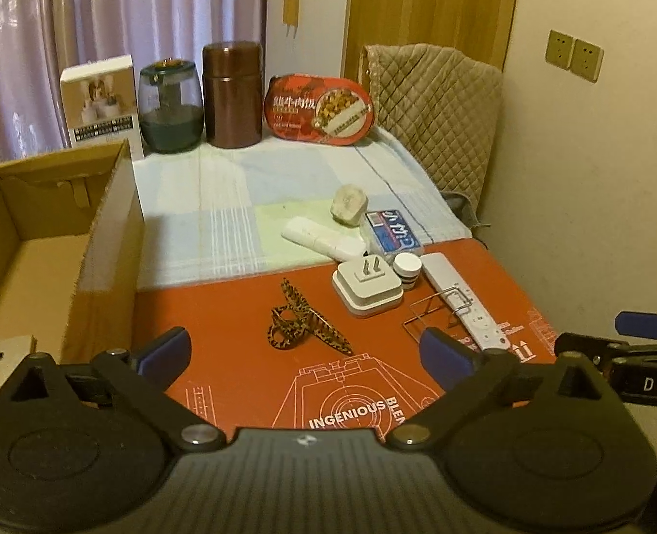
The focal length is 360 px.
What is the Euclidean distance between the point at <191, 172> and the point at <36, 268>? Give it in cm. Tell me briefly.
Around 29.5 centimeters, point to point.

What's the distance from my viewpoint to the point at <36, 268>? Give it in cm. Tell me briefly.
34.8 centimeters, roughly.

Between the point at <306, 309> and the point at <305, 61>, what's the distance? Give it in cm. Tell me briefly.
Looks like 83.2 centimeters.

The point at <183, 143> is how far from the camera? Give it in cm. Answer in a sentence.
It's 58.7 centimeters away.

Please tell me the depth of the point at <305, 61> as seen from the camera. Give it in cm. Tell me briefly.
Estimated at 89.4 centimeters.

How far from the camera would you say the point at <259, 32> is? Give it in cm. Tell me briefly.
121.5 centimeters.

